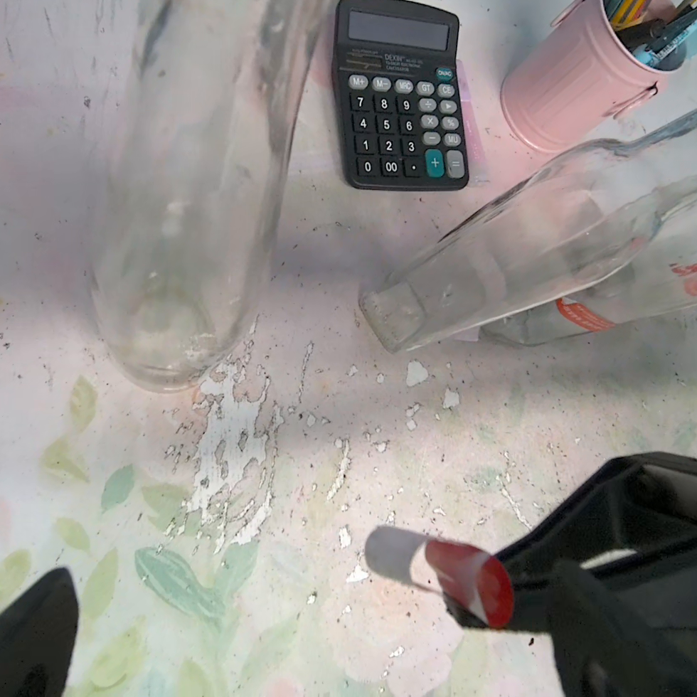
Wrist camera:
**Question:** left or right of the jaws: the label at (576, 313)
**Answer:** Right.

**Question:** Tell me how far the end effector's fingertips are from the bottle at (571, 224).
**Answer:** 17.0 centimetres.

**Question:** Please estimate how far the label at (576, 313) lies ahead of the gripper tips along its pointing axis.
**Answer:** 22.3 centimetres.

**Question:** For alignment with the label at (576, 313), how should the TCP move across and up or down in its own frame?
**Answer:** 18.0 centimetres to the right and 6.6 centimetres down.

